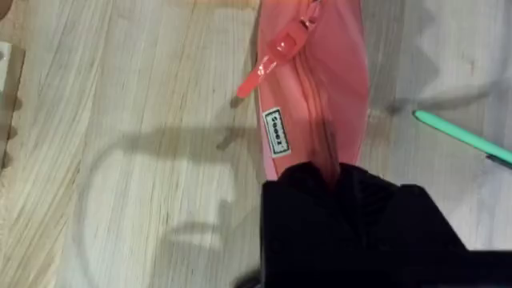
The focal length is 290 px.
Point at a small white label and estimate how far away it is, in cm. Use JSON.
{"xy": [276, 133], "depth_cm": 20.5}
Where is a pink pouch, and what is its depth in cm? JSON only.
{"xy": [310, 73], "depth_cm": 18.7}
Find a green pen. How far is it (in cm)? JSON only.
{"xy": [498, 154], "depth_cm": 27.3}
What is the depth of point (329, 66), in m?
0.197
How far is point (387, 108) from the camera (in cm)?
27.7
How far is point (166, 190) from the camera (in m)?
0.258
